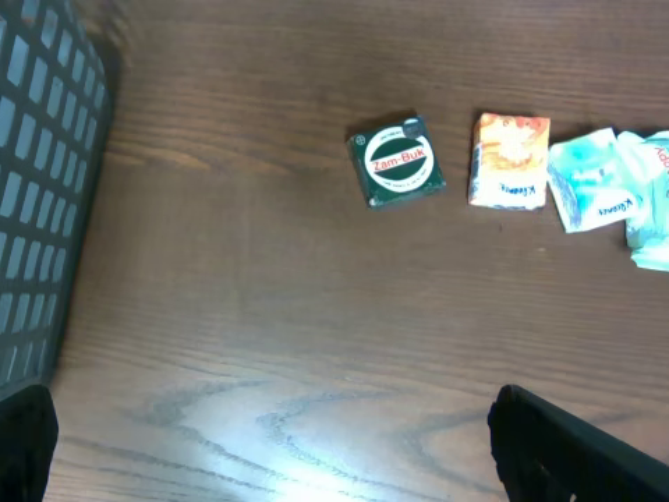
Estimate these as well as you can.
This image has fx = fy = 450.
<question>How far left/right must the TCP travel to sit in line with the packet at pixel (594, 187) (inches)? Digits only. Use signs: + is right.</question>
<answer>10.0</answer>
<question>Going 6 inches along the direction the fingers point: short of the packet at pixel (594, 187) still? Return a boolean.</question>
<answer>True</answer>
